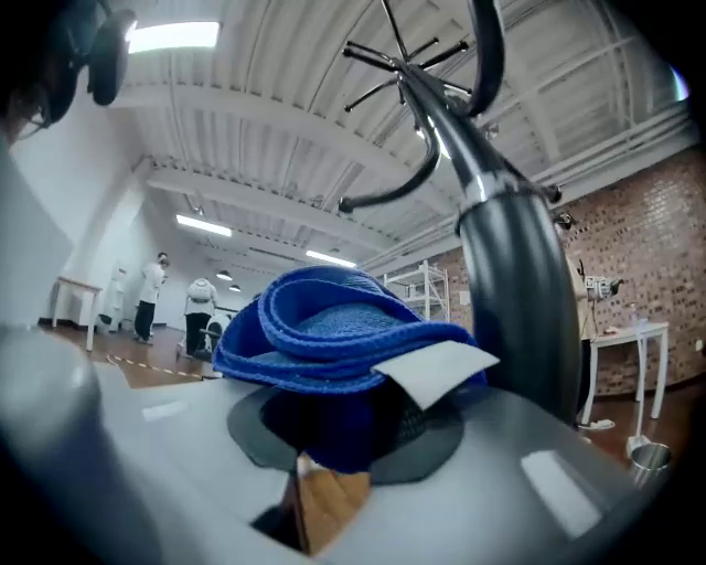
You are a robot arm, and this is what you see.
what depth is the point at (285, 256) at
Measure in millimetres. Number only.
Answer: 4558
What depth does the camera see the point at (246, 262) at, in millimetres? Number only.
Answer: 5079
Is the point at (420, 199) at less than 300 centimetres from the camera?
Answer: yes
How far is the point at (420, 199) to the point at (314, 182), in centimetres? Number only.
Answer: 156.0
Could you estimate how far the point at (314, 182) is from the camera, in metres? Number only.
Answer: 2.294
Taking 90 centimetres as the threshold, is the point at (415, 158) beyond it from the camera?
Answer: yes
